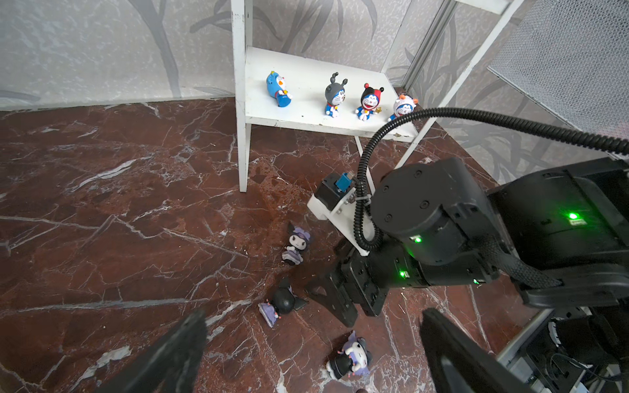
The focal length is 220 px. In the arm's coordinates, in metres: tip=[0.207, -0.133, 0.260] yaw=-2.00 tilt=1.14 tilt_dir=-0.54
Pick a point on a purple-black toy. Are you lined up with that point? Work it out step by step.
Purple-black toy: pixel (285, 302)
Spot straight below the gripper: (267, 362)
Gap right in the image ~ 0.016 m
Gap up in the image ~ 0.062 m
Image right, in the arm's axes = (cos(yaw), sin(yaw)) = (cos(-2.00), sin(-2.00)) = (-0.416, -0.909)
Image up, in the arm's axes = (-sin(yaw), cos(yaw)) = (0.909, -0.416)
Move = gap right * image right + gap up * image up = 0.016 * (-0.416, -0.909) + 0.062 * (0.909, -0.416) = (0.050, -0.040) m
Target = tip + move = (0.207, -0.133) + (0.050, -0.040) = (0.257, -0.173) m
Distance to move = sqrt(0.050**2 + (-0.040)**2) = 0.064 m
Lined up (within 0.02 m)? 0.064 >= 0.02, so no
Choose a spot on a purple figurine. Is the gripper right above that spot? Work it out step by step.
Purple figurine: pixel (300, 236)
Spot straight below the gripper: (267, 362)
Gap right in the image ~ 0.038 m
Gap up in the image ~ 0.168 m
Image right, in the arm's axes = (cos(yaw), sin(yaw)) = (cos(-2.00), sin(-2.00)) = (-0.416, -0.909)
Image up, in the arm's axes = (-sin(yaw), cos(yaw)) = (0.909, -0.416)
Move = gap right * image right + gap up * image up = 0.038 * (-0.416, -0.909) + 0.168 * (0.909, -0.416) = (0.137, -0.104) m
Target = tip + move = (0.207, -0.133) + (0.137, -0.104) = (0.344, -0.237) m
Distance to move = sqrt(0.137**2 + (-0.104)**2) = 0.172 m
Lined up (within 0.02 m)? 0.172 >= 0.02, so no
